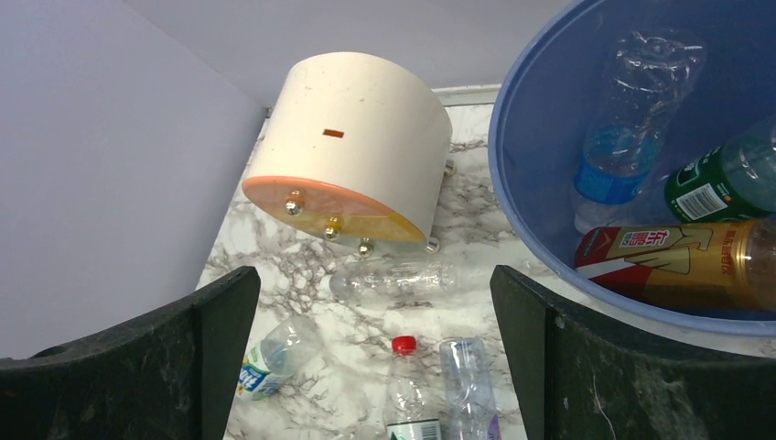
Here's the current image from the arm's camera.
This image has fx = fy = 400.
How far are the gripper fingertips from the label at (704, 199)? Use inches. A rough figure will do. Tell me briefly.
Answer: About 12 inches.
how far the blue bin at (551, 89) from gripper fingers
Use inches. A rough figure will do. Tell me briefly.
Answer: The fingertips are 9 inches from the blue bin.
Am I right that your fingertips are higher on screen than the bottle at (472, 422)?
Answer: Yes.
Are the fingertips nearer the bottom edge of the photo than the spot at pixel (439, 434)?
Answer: No.
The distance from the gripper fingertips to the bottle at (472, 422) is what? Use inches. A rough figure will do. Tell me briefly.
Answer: 15 inches from the fingertips.
